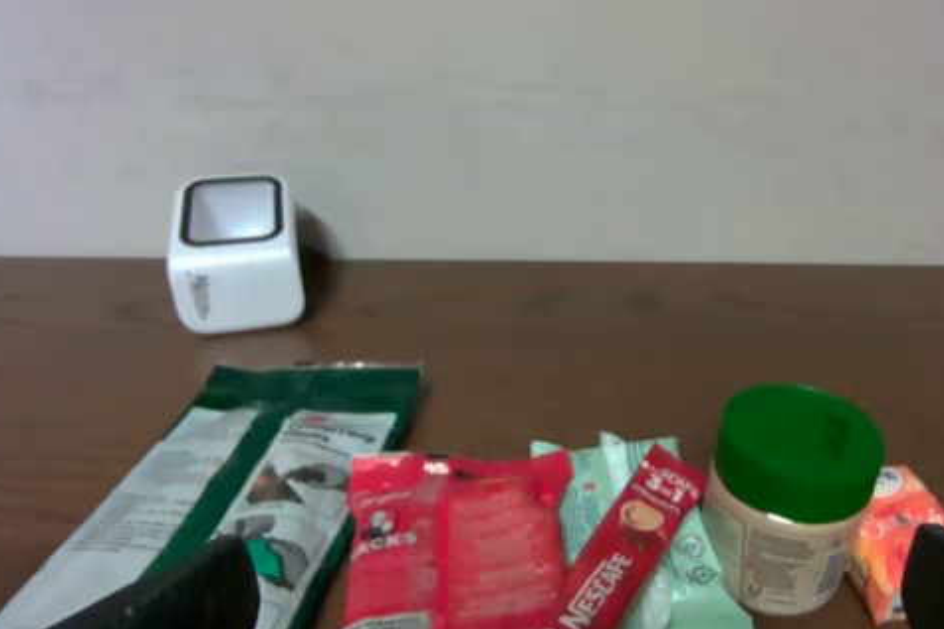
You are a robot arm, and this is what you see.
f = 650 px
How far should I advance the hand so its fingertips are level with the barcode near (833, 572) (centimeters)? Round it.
Roughly 14 cm

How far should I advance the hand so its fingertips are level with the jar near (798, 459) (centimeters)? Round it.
Roughly 14 cm

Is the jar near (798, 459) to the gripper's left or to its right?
Right

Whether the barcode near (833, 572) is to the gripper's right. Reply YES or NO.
YES

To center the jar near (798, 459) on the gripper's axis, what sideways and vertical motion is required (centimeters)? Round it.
9 cm right; 7 cm down

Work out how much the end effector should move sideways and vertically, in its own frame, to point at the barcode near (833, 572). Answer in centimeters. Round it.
11 cm right; 13 cm down

